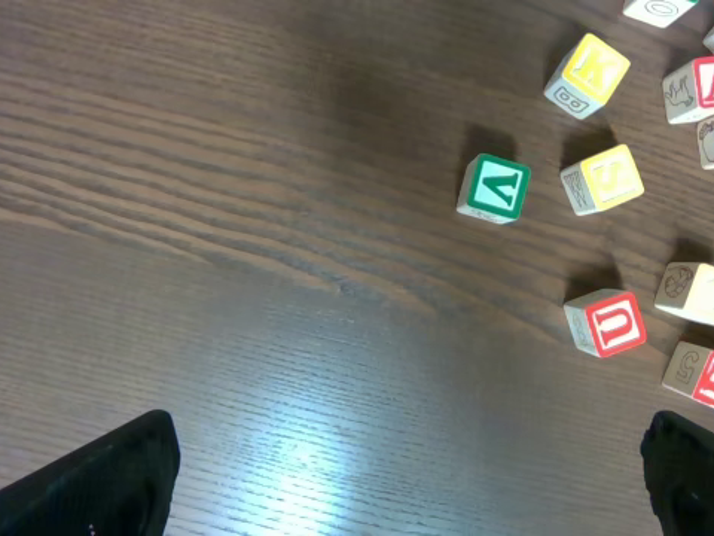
- relative to the yellow block located at 597,67, is the pale block located at 698,291 down or up in the photo
- down
- Quick one: the yellow block located at 597,67 wider than 1.3 centimetres?
- yes
- In this wrist photo, which way must the yellow block located at 597,67 be shifted sideways to sit at the horizontal centre?
- left
